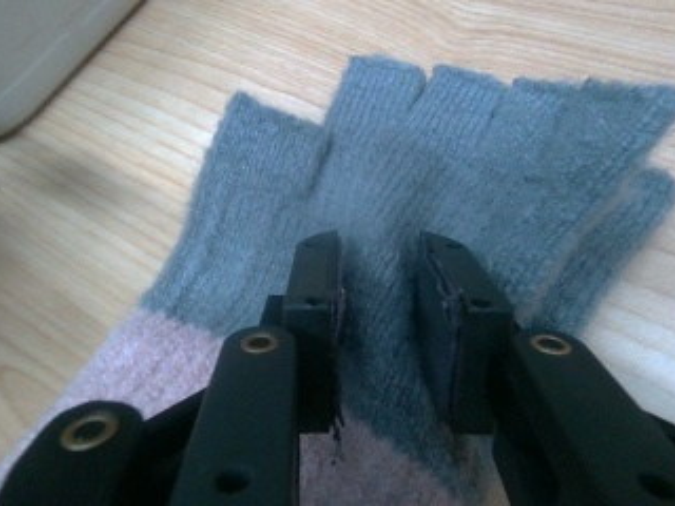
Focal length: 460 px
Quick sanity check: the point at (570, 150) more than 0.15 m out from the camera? no
